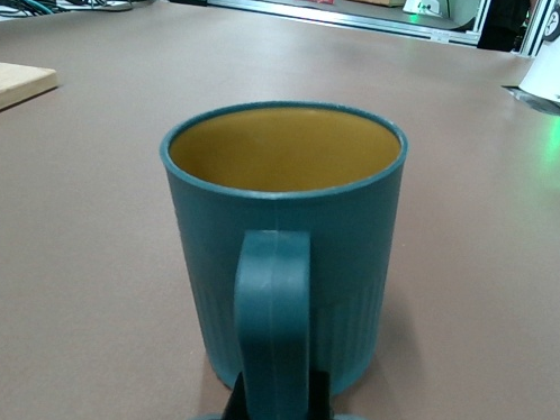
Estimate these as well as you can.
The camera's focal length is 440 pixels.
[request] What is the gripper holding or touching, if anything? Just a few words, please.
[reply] The mug's handle, it appears.
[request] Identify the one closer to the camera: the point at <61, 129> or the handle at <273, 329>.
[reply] the handle at <273, 329>
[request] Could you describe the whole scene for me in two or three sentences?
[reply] A teal mug with a mustard-yellow inside stands on a brownish table, its handle facing the camera. Part of a light wooden piece is at the left edge, and a white object is at the right edge. In the background there are dark cables and a metal frame.
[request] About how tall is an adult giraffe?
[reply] An adult giraffe usually stands about 4.5 to 5.5 metres tall.
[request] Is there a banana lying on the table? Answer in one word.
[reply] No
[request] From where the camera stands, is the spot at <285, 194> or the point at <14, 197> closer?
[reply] the spot at <285, 194>
